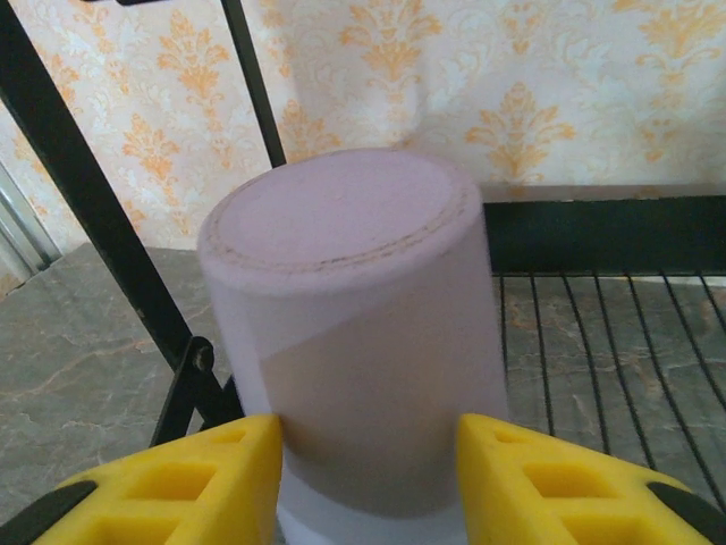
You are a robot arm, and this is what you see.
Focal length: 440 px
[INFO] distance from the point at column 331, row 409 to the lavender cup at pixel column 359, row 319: 21 mm
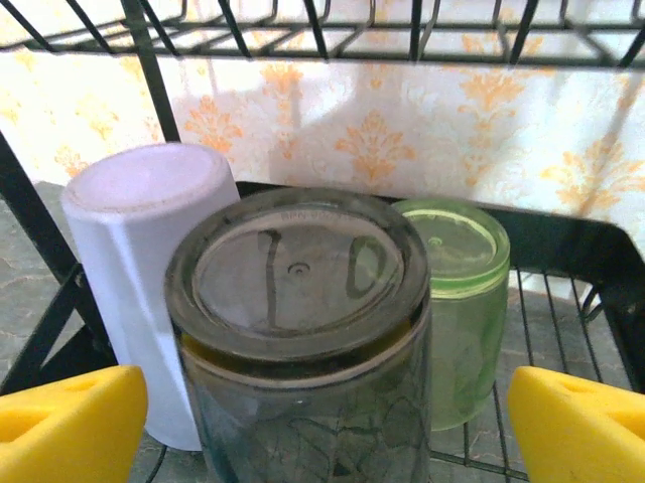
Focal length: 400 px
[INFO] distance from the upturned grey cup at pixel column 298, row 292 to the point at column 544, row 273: 252 mm
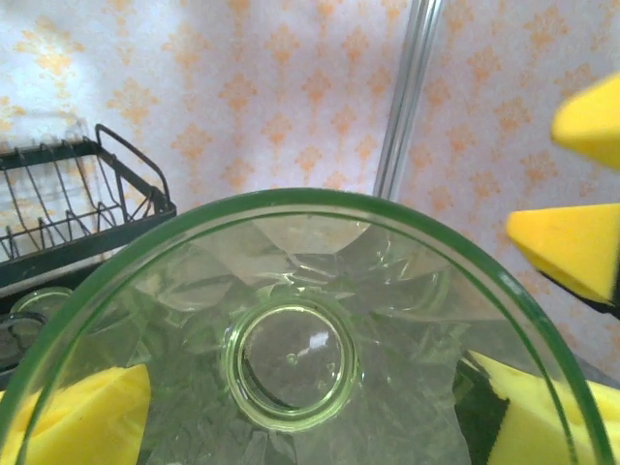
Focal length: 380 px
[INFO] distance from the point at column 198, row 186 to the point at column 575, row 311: 625 mm
